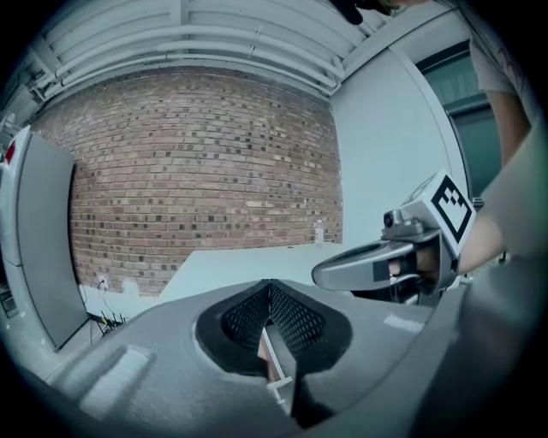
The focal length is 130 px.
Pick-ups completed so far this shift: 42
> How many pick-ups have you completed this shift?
42 pick-ups
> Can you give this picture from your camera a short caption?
Fisheye view of a room past gripper fingers
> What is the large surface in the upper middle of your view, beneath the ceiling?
It is a brick wall.
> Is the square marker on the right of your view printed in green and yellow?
No, it's black and white.
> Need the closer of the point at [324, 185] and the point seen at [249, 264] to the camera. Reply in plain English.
Depth-wise, of the point at [324, 185] and the point seen at [249, 264], the nearer is the point seen at [249, 264].
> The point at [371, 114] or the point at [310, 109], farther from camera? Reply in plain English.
Of the point at [371, 114] and the point at [310, 109], the one sitting further away is the point at [310, 109].
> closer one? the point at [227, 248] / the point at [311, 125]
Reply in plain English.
In this photo, of the point at [227, 248] and the point at [311, 125], the one closer to the camera is the point at [227, 248].
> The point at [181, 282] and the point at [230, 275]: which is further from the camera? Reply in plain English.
Of the point at [181, 282] and the point at [230, 275], the one sitting further away is the point at [230, 275].
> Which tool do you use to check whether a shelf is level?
A spirit level
